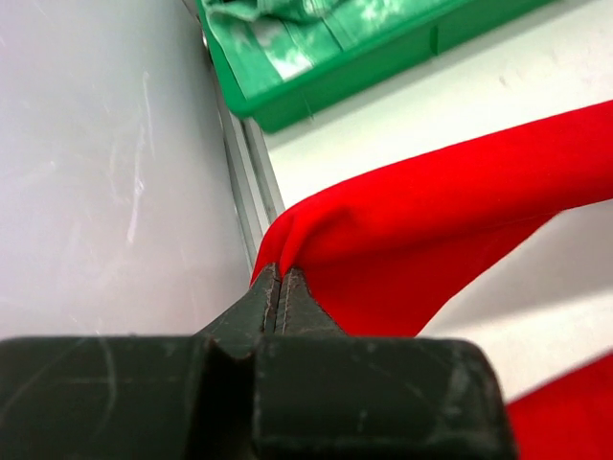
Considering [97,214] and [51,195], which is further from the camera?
[97,214]

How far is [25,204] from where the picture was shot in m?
0.144

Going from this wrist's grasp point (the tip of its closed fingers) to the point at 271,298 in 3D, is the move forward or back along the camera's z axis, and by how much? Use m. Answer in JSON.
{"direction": "back", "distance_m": 0.042}

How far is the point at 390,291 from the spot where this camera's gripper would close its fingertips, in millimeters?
55

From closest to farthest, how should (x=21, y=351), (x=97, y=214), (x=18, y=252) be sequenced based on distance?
(x=21, y=351)
(x=18, y=252)
(x=97, y=214)

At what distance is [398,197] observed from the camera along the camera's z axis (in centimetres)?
15.0

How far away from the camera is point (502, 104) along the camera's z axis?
31.1 centimetres

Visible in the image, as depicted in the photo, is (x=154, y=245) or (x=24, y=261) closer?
(x=24, y=261)

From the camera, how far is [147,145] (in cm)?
25.7

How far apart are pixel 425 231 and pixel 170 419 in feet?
0.447

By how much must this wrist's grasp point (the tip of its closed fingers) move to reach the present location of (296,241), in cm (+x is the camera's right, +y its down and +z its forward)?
(0.4, -1.4, -0.8)

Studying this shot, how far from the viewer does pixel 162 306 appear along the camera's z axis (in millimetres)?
207

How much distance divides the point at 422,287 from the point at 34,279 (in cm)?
16.2

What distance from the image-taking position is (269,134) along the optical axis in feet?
1.234

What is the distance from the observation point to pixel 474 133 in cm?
31.0

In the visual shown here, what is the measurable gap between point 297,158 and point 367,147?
6.6 centimetres

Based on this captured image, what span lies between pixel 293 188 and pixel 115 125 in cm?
16.3

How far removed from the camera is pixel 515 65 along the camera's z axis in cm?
31.9

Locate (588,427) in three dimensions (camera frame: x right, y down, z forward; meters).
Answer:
(0.176, 0.118, 0.227)

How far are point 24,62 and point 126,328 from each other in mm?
130

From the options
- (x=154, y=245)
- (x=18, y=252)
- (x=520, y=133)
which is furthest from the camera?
(x=154, y=245)

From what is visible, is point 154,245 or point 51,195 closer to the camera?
point 51,195

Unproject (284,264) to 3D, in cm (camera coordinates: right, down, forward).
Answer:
(-0.5, 1.1, 13.9)

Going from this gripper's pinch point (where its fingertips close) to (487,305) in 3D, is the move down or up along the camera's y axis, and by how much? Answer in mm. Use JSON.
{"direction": "down", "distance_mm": 34}

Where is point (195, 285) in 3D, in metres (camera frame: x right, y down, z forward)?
(-0.070, 0.035, 0.253)

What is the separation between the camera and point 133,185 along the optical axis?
0.223 meters

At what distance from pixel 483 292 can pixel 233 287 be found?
0.193 meters
